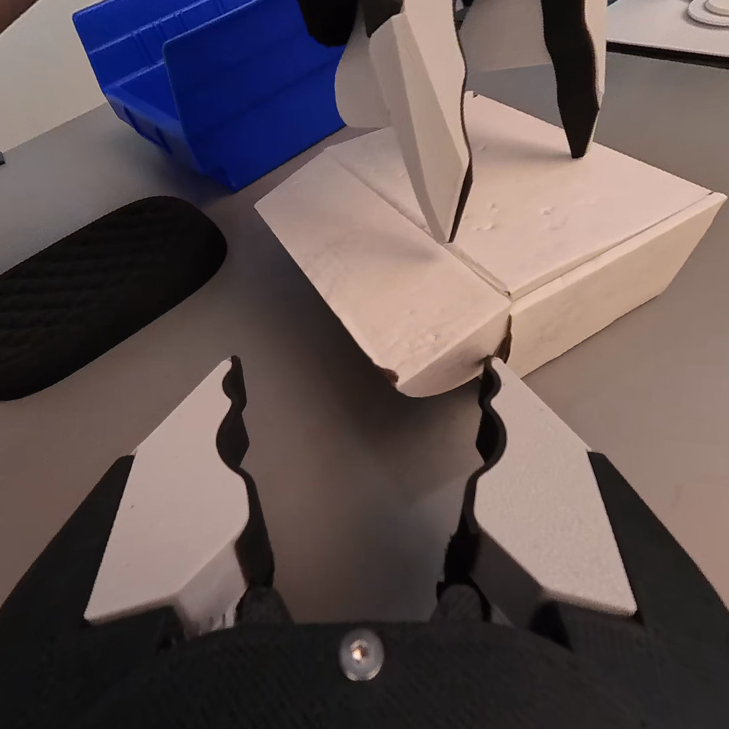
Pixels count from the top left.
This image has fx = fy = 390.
Query: Find the depth of pixel [494, 243]. Roughly is fine.
Result: I'd estimate 15 cm.
Query: distance from pixel [494, 243] to pixel [160, 254]? Roughly is fine.
Result: Around 22 cm, point to point.
Query: Using depth, how far is pixel [399, 465] from pixel [356, 189]? Roughly is fine.
Result: That's roughly 13 cm.
